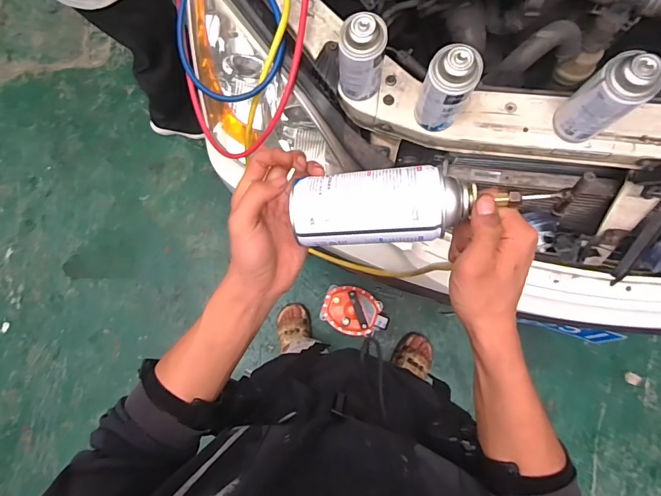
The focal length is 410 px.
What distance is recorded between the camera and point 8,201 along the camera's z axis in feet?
4.85

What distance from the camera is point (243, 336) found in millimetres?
391

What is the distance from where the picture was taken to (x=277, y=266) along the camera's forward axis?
37.8 centimetres

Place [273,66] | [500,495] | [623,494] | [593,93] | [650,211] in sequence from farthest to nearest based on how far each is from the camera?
1. [623,494]
2. [650,211]
3. [273,66]
4. [593,93]
5. [500,495]

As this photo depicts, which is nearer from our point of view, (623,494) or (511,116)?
(511,116)

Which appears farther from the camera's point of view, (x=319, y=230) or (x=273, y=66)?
(x=273, y=66)

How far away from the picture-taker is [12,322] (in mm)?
1482

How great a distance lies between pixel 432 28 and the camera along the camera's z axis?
1.11m

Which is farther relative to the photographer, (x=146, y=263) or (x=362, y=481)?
(x=146, y=263)

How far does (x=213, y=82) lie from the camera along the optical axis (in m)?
0.77

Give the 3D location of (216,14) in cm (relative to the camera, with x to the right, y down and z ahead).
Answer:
(-20.0, -40.6, 69.7)

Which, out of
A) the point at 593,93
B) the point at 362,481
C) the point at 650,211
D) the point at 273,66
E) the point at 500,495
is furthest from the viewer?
the point at 650,211

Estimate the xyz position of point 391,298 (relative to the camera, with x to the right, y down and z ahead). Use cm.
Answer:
(21.7, 18.4, 152.9)

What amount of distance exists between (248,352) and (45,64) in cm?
146.4

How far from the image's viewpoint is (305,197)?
354mm

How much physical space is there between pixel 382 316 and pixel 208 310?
1.06m

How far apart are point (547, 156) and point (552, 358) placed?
1.04 metres

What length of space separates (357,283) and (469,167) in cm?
80.1

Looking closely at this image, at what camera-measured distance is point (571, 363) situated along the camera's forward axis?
149.2cm

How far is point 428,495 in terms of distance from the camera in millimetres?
354

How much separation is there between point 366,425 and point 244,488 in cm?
14.9

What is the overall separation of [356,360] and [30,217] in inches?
61.41

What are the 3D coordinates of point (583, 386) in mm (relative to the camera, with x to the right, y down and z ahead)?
(860, 478, 1503)
